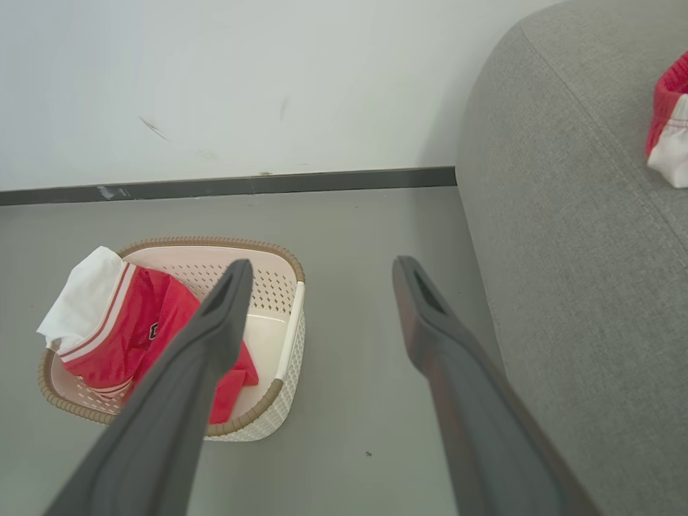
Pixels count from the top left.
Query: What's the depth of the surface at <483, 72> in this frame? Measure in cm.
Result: 45.7 centimeters
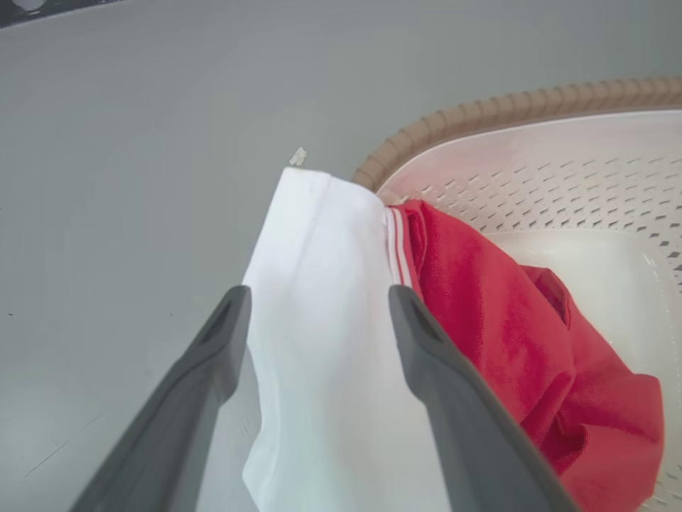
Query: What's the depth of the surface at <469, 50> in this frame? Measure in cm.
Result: 29.3 centimeters
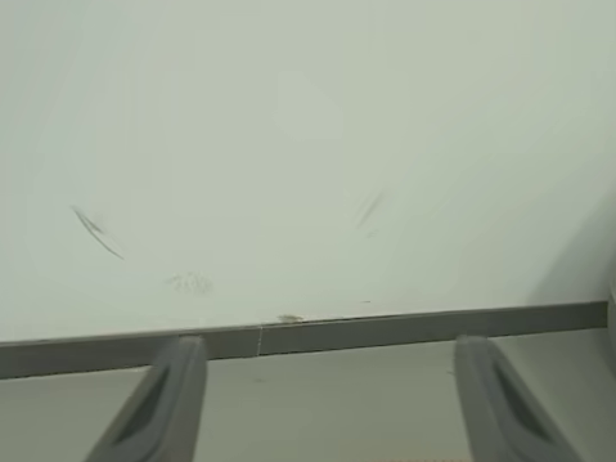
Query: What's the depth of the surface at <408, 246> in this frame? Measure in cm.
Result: 64.9 centimeters
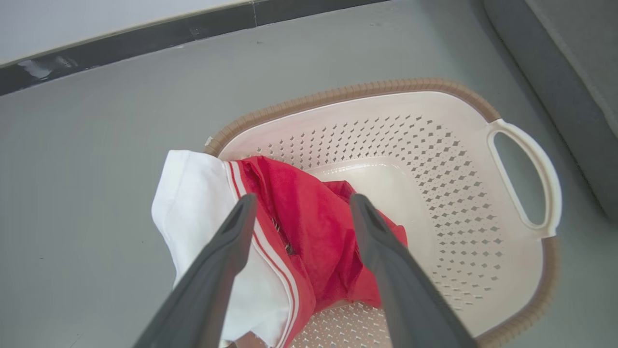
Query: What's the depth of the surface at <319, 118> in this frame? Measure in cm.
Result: 22.6 centimeters
